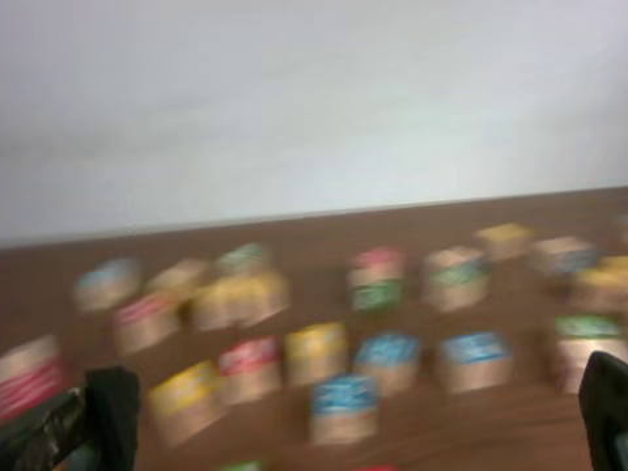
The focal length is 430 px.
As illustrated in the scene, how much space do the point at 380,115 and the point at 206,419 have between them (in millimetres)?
455

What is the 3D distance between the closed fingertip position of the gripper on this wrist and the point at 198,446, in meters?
0.249

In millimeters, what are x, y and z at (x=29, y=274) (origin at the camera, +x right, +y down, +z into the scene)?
(-333, 45, 522)

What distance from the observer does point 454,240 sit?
56.2 cm

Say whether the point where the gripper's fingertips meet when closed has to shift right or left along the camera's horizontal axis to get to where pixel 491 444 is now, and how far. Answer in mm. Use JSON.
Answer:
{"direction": "right", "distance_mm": 117}

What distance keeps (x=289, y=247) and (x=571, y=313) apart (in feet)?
1.093

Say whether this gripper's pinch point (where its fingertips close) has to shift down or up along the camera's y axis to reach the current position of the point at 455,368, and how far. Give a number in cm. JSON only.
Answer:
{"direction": "down", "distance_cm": 7.0}

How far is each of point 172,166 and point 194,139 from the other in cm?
4.9

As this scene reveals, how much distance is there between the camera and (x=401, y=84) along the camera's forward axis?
58.8 centimetres

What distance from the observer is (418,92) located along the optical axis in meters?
0.597

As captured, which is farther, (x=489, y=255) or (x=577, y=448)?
(x=489, y=255)

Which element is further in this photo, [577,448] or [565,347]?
[565,347]

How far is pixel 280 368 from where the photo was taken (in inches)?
14.28

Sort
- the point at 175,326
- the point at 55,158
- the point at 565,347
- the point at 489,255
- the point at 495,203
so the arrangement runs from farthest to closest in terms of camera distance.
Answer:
1. the point at 495,203
2. the point at 55,158
3. the point at 489,255
4. the point at 175,326
5. the point at 565,347

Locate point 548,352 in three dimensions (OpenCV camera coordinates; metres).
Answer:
(0.209, 0.104, 0.361)

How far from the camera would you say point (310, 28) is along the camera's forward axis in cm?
53.9

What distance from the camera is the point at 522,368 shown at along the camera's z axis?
348 mm

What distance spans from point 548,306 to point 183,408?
0.358 meters

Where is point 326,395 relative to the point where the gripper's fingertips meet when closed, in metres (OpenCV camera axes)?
(0.003, 0.077, 0.200)

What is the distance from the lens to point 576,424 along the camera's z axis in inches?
11.60

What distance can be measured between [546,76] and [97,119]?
63.4 centimetres

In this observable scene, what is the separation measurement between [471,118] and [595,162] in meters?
0.271

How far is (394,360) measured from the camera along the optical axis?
12.71 inches

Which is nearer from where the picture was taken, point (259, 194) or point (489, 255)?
point (489, 255)

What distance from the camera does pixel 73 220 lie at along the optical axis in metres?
0.594

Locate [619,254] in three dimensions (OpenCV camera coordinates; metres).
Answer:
(0.389, 0.024, 0.509)

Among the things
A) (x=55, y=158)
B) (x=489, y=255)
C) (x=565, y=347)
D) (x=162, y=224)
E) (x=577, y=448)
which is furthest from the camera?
(x=162, y=224)
